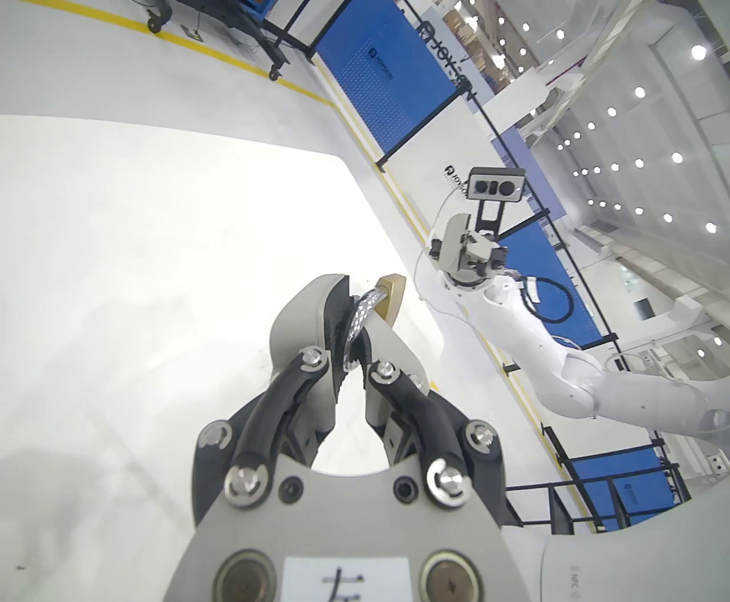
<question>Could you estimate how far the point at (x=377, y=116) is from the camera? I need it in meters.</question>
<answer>2.808 meters</answer>
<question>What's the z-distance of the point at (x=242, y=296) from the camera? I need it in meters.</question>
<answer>0.335 meters</answer>
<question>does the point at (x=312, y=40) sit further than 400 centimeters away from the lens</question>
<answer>no</answer>
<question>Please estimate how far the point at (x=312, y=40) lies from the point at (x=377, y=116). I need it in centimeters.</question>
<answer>102.6 centimeters</answer>
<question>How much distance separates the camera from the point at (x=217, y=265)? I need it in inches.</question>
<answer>12.8 inches</answer>
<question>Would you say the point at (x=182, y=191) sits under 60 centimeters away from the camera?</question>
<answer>yes</answer>
